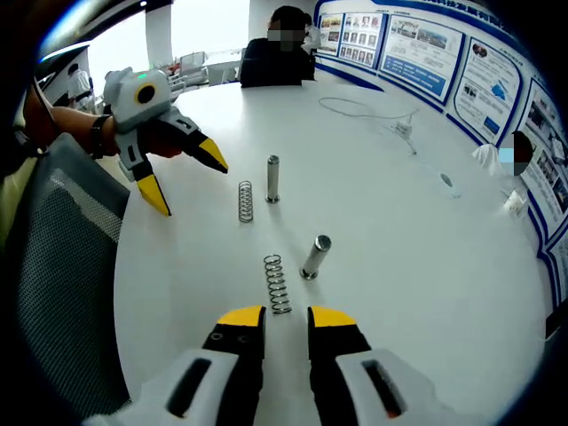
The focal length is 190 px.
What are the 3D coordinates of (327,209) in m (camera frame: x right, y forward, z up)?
(0.047, 0.215, 0.010)

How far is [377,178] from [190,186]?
0.272m

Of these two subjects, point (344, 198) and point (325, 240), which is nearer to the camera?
point (325, 240)

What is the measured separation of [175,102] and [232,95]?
0.210m

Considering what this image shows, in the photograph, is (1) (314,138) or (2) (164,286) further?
(1) (314,138)

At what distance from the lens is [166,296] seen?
0.454 ft

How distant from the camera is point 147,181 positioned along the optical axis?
0.142 m

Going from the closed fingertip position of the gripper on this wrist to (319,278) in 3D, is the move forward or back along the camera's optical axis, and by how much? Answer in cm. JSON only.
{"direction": "forward", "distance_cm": 4.0}

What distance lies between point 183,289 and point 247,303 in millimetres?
63

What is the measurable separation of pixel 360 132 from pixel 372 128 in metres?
0.063

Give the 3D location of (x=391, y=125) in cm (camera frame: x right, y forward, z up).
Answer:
(29.8, 42.5, 26.6)

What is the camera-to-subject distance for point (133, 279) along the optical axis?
0.463 feet

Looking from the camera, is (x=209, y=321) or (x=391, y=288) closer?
(x=209, y=321)

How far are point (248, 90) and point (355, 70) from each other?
2965 millimetres

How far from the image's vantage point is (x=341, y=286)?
0.529 ft

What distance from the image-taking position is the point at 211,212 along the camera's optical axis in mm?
201

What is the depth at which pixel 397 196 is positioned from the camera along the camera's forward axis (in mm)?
242

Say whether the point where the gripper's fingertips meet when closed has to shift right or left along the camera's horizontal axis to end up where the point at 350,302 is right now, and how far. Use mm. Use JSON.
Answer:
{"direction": "right", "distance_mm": 53}

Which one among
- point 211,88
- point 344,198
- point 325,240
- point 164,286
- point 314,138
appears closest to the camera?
point 325,240

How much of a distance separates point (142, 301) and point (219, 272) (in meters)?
0.092

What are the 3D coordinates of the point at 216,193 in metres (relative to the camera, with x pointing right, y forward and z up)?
(-0.087, 0.219, 0.032)

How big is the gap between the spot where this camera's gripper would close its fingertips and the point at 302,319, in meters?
0.030

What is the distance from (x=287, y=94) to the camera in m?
0.483

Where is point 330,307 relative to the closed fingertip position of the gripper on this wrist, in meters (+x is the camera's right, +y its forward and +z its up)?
(0.034, 0.024, -0.017)

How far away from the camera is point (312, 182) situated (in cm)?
24.1

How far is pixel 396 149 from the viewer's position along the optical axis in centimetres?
33.5

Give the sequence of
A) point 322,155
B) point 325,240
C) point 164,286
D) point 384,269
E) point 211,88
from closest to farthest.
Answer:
point 325,240 → point 164,286 → point 384,269 → point 322,155 → point 211,88
